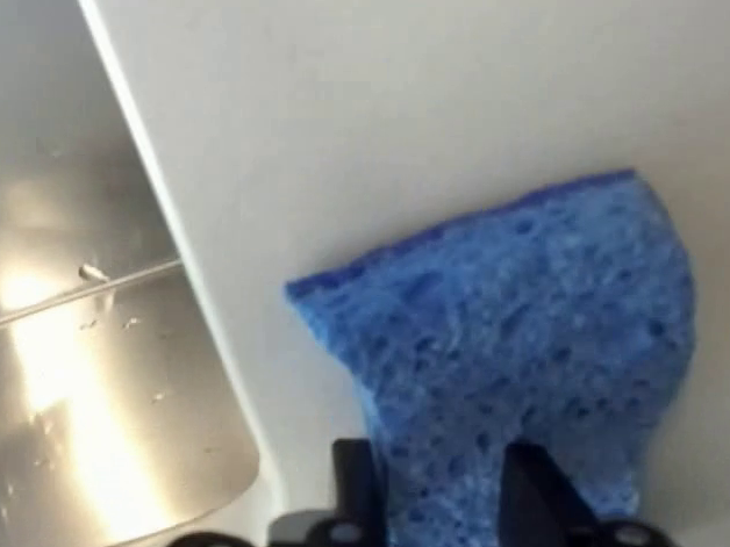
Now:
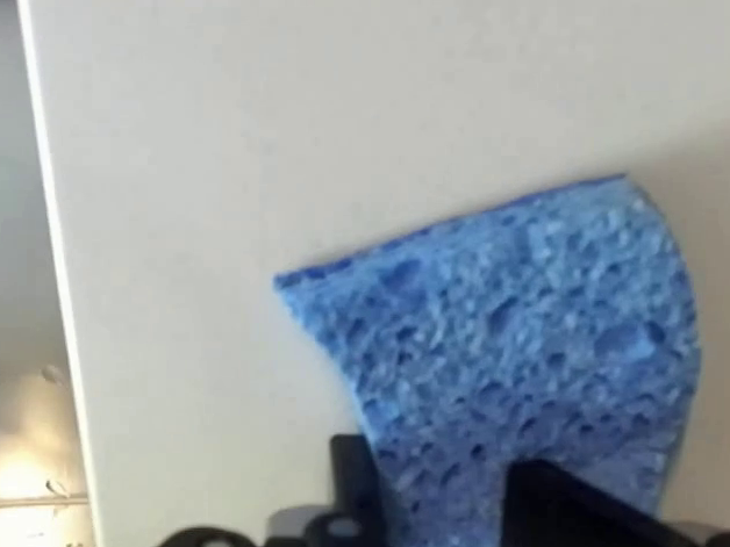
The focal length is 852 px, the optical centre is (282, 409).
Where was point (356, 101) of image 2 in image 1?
out of view
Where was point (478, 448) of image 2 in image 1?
moved
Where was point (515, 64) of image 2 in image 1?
out of view
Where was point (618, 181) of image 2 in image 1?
moved
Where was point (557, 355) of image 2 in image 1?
moved
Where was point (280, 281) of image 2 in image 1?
moved
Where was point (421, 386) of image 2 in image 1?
moved
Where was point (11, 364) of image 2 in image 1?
out of view
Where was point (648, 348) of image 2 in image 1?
moved
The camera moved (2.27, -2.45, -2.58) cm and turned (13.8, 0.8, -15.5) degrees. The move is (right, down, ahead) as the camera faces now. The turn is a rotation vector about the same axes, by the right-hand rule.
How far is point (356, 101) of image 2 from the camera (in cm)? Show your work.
In image 1: out of view, so can't triangulate
Estimated depth ≈ 14.2 cm
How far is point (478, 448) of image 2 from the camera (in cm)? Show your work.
In image 1: it moved, so can't triangulate
Estimated depth ≈ 16.3 cm
